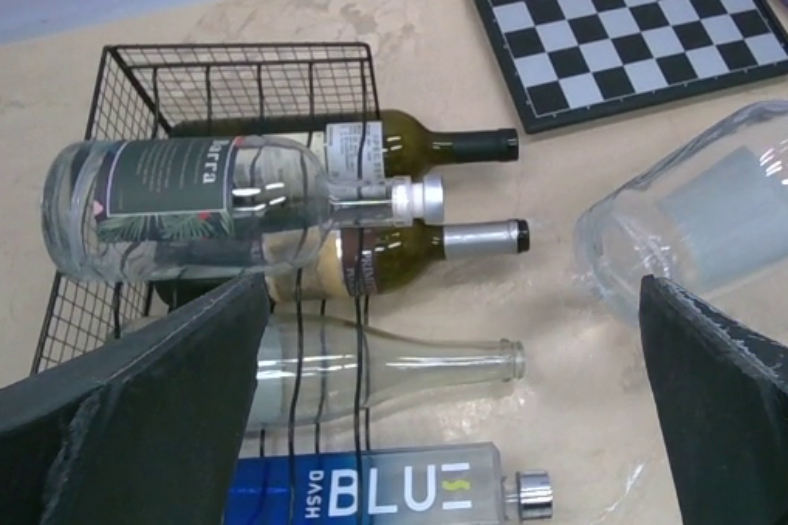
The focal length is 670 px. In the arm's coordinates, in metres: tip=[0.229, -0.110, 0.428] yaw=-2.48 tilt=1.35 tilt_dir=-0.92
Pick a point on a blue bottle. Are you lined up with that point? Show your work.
Blue bottle: at (435, 493)
Going straight down, the gripper lands at: (441, 460)
Gap right in the image ≈ -0.003 m
Gap up in the image ≈ -0.020 m
Image right, in the arm's axes = (cos(yaw), sin(yaw)) = (cos(-2.48), sin(-2.48)) = (-0.789, -0.614)
Image up, in the arm's axes = (-sin(yaw), cos(yaw)) = (0.614, -0.789)
Move = gap right × image right + gap up × image up = -0.003 × (-0.789, -0.614) + (-0.020) × (0.614, -0.789) = (-0.010, 0.018) m
Goal = tip + move = (0.229, -0.110) + (-0.010, 0.018) = (0.219, -0.092) m
Length of the move = √((-0.010)² + 0.018²) = 0.021 m
Lined up (within 0.02 m)? 0.021 ≥ 0.02, so no
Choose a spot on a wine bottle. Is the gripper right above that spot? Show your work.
Wine bottle: at (370, 149)
Going straight down, the gripper lands at: (441, 460)
Gap right in the image ≈ -0.066 m
Gap up in the image ≈ 0.234 m
Image right, in the arm's axes = (cos(yaw), sin(yaw)) = (cos(-2.48), sin(-2.48)) = (-0.789, -0.614)
Image up, in the arm's axes = (-sin(yaw), cos(yaw)) = (0.614, -0.789)
Move = gap right × image right + gap up × image up = -0.066 × (-0.789, -0.614) + 0.234 × (0.614, -0.789) = (0.196, -0.144) m
Goal = tip + move = (0.229, -0.110) + (0.196, -0.144) = (0.425, -0.254) m
Length of the move = √(0.196² + (-0.144)²) = 0.243 m
Lined up (within 0.02 m)? 0.243 ≥ 0.02, so no
